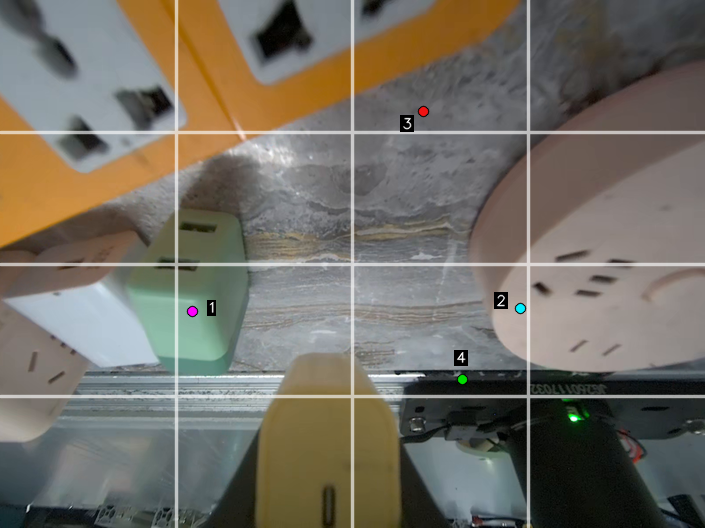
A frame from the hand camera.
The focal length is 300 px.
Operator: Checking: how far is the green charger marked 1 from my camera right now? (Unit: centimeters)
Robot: Roughly 8.7 centimetres
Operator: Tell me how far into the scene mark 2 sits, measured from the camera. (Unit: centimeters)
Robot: Roughly 10.3 centimetres
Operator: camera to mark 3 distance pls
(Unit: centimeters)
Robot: Roughly 8.8 centimetres
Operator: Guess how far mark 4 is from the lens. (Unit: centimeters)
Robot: Roughly 19.8 centimetres
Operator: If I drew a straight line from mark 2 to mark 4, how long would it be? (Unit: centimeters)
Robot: Roughly 11.1 centimetres
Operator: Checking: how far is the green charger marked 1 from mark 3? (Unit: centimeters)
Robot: Roughly 8.8 centimetres
